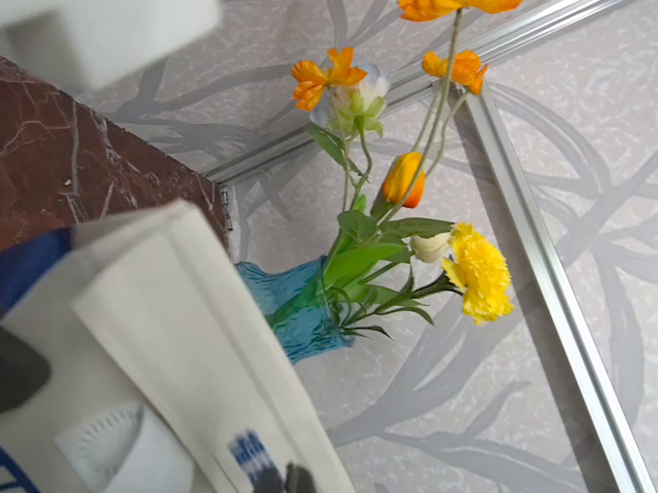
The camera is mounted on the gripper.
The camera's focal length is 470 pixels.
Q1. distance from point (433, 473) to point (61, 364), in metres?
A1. Approximately 0.544 m.

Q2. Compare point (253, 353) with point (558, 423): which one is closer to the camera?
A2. That would be point (253, 353).

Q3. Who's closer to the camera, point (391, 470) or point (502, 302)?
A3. The closer one is point (502, 302).

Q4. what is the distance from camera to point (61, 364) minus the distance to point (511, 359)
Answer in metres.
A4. Looks like -0.454 m.

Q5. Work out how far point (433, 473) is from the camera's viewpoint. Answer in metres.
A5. It's 0.587 m away.

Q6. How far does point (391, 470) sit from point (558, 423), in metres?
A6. approx 0.195 m

